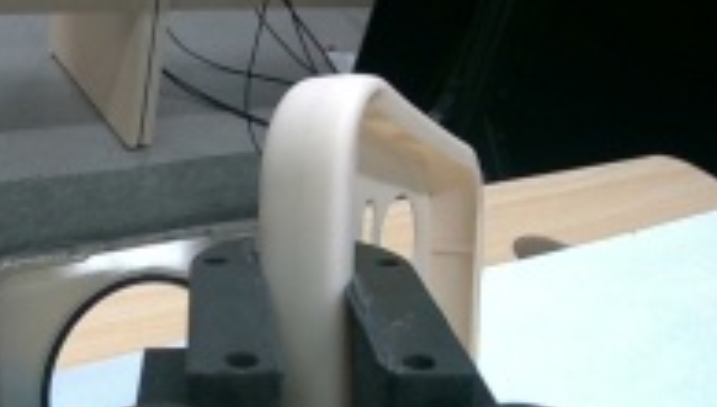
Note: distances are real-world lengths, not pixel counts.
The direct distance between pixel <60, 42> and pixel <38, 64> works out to 0.10 metres.
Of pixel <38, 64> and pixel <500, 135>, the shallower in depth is pixel <500, 135>.
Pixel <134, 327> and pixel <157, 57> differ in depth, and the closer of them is pixel <134, 327>.
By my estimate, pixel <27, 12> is 1.49 metres from the camera.
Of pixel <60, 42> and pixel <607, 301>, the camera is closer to pixel <607, 301>.
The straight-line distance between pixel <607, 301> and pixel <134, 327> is 0.26 metres.
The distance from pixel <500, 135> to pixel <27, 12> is 0.93 metres.
